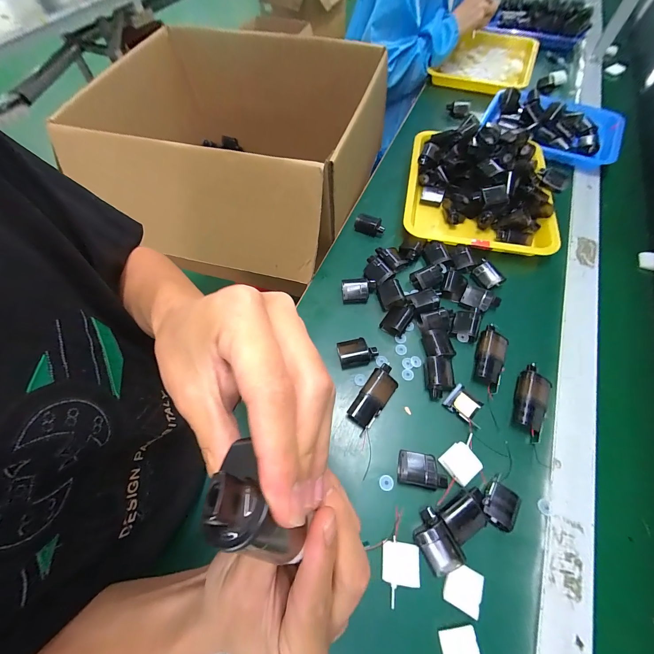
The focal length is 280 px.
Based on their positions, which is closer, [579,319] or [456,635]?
[456,635]

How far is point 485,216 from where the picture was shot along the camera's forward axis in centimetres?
51.7

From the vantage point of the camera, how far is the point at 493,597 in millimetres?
296

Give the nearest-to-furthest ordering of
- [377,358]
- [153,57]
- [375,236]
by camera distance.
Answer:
[377,358] → [375,236] → [153,57]

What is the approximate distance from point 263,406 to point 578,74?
4.416 ft

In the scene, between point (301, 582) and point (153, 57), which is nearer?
point (301, 582)

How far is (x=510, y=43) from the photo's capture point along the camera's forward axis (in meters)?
0.960

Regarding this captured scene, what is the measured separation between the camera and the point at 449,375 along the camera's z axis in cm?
39.7

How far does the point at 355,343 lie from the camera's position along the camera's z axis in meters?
0.420

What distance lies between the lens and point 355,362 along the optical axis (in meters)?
0.408

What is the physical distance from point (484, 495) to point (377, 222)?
1.491ft

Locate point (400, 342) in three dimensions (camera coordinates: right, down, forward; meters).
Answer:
(0.113, 0.024, 0.438)

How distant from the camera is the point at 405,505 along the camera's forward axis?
0.336 meters

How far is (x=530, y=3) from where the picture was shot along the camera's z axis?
108.8cm

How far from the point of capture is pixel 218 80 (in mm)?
752

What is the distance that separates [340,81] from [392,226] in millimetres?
425

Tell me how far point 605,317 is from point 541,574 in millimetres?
519

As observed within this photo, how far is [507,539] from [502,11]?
172.4 cm

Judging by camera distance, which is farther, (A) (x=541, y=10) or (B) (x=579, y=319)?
(A) (x=541, y=10)

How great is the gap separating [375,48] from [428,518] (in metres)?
0.858

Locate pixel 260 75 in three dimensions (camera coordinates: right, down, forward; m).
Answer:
(-0.169, -0.639, 0.718)

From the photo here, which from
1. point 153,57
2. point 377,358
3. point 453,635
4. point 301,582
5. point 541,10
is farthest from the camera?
point 541,10

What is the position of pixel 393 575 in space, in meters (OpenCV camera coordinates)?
(0.069, 0.257, 0.293)
